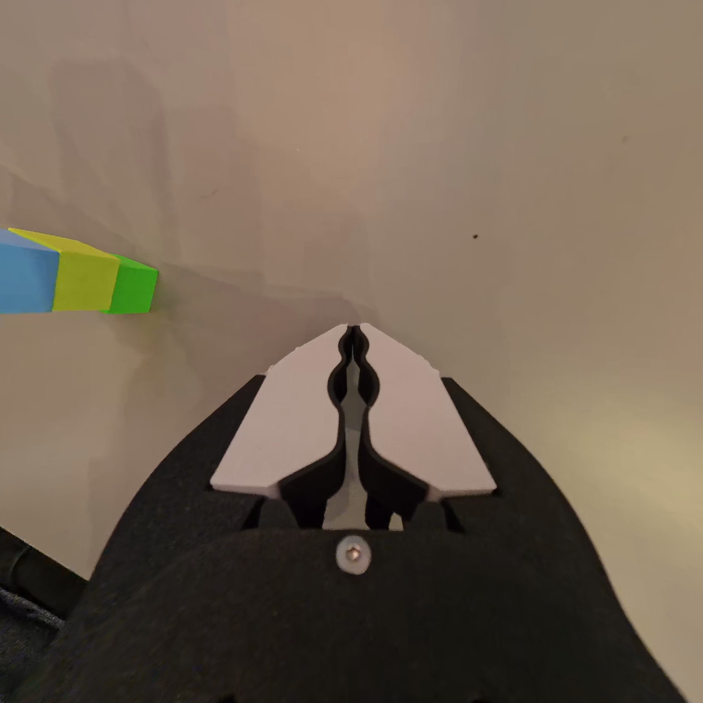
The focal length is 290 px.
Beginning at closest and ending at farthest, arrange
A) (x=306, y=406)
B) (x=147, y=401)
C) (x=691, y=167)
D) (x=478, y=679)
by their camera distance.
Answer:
1. (x=478, y=679)
2. (x=306, y=406)
3. (x=691, y=167)
4. (x=147, y=401)

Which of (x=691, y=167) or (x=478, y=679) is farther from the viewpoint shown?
(x=691, y=167)

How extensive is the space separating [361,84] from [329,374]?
0.134m

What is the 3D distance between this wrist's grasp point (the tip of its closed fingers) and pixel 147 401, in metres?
0.136

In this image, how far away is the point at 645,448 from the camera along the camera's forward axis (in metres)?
0.135

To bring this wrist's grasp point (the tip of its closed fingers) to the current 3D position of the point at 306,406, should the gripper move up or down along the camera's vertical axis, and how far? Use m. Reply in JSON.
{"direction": "down", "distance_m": 0.026}

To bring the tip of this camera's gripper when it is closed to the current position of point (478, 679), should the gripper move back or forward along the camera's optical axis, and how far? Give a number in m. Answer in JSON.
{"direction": "back", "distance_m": 0.105}

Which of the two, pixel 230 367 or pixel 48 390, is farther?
pixel 48 390

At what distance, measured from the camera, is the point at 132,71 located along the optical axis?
0.150 meters

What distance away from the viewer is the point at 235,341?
16.4 cm

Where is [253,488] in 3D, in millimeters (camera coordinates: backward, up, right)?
(-63, -29, -21)

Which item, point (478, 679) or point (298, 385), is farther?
point (298, 385)

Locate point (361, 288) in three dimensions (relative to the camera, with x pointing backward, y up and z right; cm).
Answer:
(-14.7, 3.2, 0.5)

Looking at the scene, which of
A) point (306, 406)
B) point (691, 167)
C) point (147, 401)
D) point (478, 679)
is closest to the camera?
point (478, 679)

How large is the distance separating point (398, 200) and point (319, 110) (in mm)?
56

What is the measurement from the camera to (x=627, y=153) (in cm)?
12.0

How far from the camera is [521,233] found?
131 mm

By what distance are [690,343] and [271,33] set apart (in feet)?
0.760

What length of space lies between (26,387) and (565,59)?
1.113 ft

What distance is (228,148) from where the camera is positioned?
14.8cm

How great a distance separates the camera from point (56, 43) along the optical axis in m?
0.154

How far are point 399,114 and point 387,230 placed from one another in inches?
1.94

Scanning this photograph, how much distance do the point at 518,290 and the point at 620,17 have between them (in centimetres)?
10.7

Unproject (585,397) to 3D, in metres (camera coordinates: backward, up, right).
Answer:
(-0.137, -0.021, 0.109)

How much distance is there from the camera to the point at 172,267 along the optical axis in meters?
0.163

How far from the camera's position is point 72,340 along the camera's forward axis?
0.182 m

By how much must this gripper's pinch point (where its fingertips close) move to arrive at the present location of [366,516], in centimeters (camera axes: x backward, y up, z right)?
(-2.3, -10.3, 0.8)
